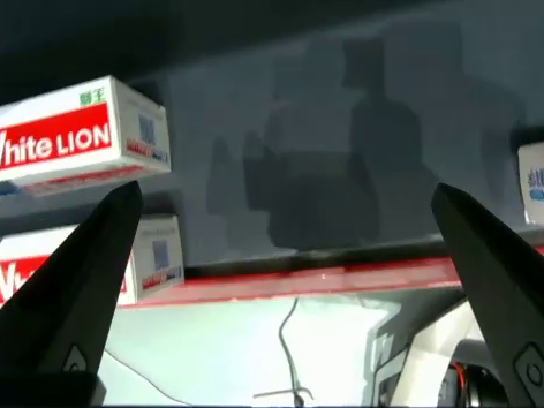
Give me the depth of the point at [507, 161]. I need it in cm. Just the number.

19.9

Could you estimate how far the point at [252, 295] is from the camera, in cm? Just the number.

23.0

So which is further, the point at [27, 357] or the point at [232, 188]?

point at [232, 188]

Give the range difference of the point at [251, 368] relative to the point at [412, 163]. I need it in cm. Just the number.

84.4

Based on this photo, what's the distance between the point at [232, 188] and the point at [507, 161], in cm? Just the number.

15.0

What's the distance between the point at [251, 368] and the point at [412, 163], in cm? Just the number.

98.3

camera to the point at [420, 201] distance pls
I need it in cm. Just the number.

20.7

